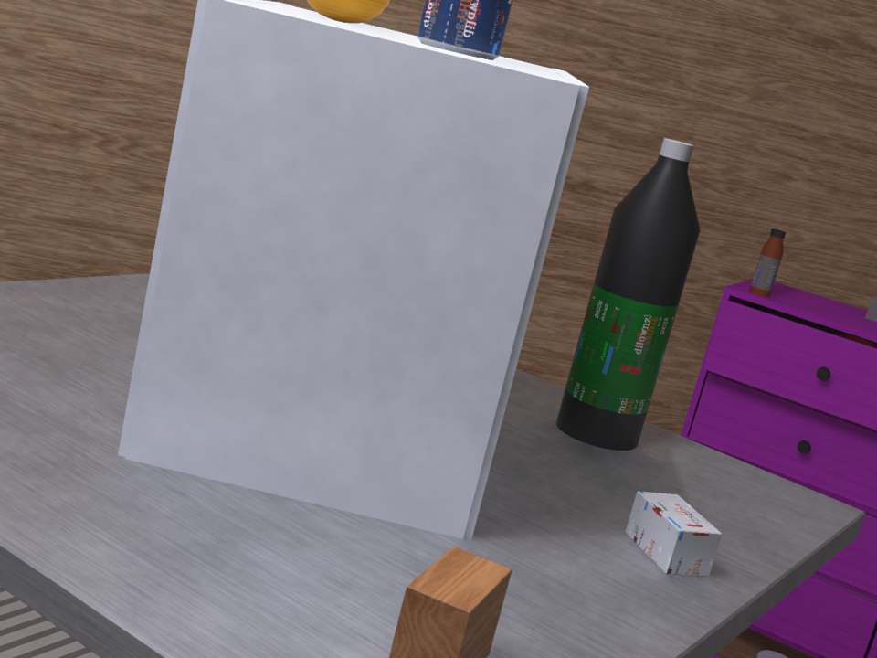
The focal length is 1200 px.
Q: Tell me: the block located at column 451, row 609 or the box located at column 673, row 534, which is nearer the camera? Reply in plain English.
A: The block is in front.
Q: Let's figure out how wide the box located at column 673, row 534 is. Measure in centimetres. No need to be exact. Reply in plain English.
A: Roughly 5 centimetres.
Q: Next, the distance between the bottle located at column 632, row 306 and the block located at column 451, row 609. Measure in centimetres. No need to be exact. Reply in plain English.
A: Approximately 56 centimetres.
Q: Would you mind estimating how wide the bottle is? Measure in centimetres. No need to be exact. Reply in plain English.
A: It's about 9 centimetres across.
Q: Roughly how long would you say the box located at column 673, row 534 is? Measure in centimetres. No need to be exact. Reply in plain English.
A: It's 8 centimetres long.
